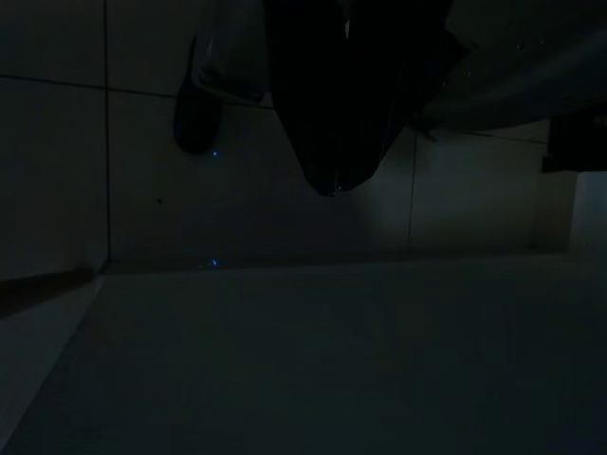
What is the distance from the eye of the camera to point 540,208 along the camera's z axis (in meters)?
0.87

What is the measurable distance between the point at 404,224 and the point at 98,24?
2.070ft

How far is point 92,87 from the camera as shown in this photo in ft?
1.84

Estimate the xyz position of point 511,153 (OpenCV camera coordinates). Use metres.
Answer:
(0.457, -0.185, 0.833)

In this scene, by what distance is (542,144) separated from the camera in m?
0.85

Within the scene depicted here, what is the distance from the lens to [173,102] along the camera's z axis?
601 mm

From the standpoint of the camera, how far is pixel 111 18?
55.1cm

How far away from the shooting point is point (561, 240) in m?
0.86

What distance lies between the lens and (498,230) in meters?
0.85

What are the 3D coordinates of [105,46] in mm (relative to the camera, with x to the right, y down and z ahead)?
(-299, -283, 555)

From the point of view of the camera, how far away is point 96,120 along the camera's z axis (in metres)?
0.57

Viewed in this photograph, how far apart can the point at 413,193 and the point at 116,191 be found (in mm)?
557

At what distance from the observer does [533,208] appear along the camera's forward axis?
0.87 metres

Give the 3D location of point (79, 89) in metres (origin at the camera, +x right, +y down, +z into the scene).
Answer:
(-0.338, -0.219, 0.555)
